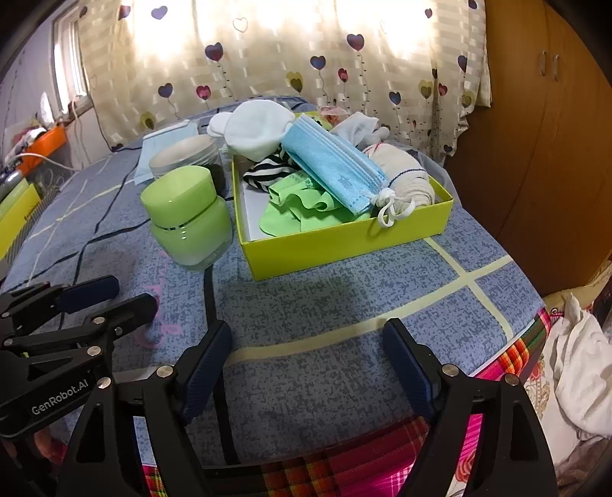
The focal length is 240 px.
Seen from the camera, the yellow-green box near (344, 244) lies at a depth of 14.3 cm.
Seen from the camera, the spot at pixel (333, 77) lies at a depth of 55.2 cm.
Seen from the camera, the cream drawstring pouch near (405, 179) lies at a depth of 14.1 cm.
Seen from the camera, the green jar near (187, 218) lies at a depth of 12.8 cm.
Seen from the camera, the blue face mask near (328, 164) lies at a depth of 14.8 cm.
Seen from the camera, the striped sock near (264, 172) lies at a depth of 19.1 cm.
